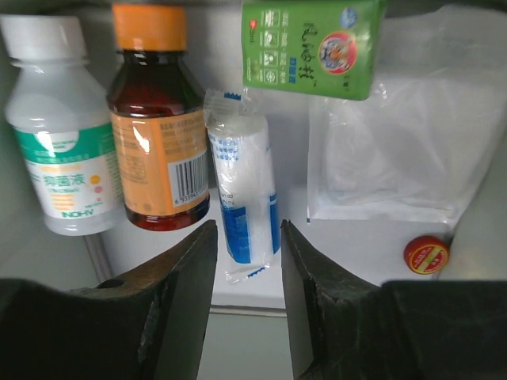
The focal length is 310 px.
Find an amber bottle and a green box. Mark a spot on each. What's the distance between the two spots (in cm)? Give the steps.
Amber bottle: pixel (154, 96), depth ≈ 12.6 cm
Green box: pixel (314, 47), depth ≈ 12.0 cm
Gap across the image ≈ 6.6 cm
Depth gap = 12.6 - 12.0 = 0.6 cm
Straight-line distance = √(gap across the image² + depth gap²) = √(6.6² + 0.6²) = 6.6 cm
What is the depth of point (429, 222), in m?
0.187
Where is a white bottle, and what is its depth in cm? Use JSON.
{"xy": [57, 112], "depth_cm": 13.1}
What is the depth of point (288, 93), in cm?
15.9
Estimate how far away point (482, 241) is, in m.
0.163
